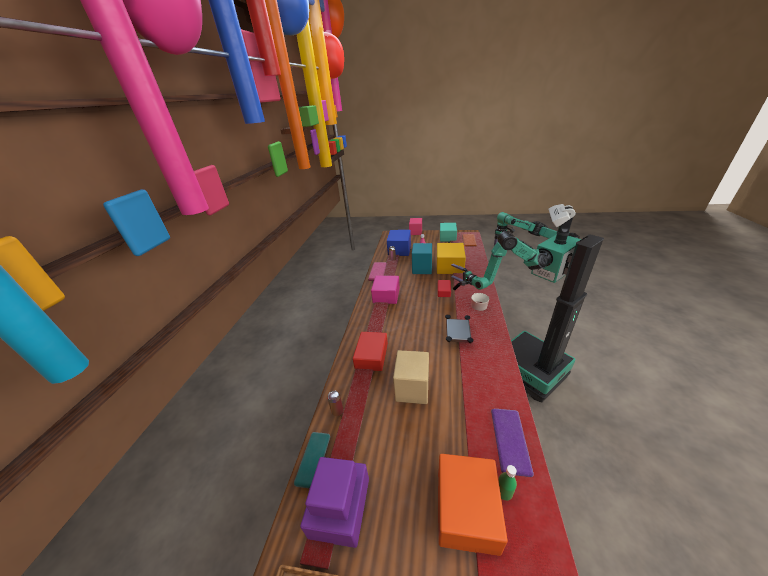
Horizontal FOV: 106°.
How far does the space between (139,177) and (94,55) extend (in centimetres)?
46.0

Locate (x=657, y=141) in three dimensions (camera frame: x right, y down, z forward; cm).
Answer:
(417.2, -223.4, 446.0)

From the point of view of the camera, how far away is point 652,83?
4.098m

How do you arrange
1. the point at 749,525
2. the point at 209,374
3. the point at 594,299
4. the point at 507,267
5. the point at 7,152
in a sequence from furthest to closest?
the point at 507,267
the point at 594,299
the point at 209,374
the point at 749,525
the point at 7,152

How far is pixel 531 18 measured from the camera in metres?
3.913

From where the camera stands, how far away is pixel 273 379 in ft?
8.551

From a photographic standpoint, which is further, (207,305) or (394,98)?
(394,98)

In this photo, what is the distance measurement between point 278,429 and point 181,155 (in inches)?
74.65

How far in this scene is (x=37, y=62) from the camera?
3.309 ft

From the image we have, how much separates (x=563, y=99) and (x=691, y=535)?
16.665ft

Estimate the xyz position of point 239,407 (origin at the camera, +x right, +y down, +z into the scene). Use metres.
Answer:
(-1.182, 0.978, 2.392)

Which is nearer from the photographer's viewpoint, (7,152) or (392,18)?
(7,152)

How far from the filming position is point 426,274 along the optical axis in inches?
94.62

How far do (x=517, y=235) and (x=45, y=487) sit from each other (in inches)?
202.18

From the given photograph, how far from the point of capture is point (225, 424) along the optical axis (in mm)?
2274

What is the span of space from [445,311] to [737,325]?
2.975 metres

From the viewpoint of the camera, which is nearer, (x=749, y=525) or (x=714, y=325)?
(x=749, y=525)

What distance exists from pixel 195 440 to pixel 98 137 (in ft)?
6.652

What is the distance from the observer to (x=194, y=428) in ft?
7.434

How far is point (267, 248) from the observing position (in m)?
2.429

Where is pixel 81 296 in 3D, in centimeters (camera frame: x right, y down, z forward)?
(-119.0, 3.3, 115.0)

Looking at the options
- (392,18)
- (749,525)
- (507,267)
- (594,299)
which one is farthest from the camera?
(392,18)

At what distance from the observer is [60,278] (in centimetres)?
108.4
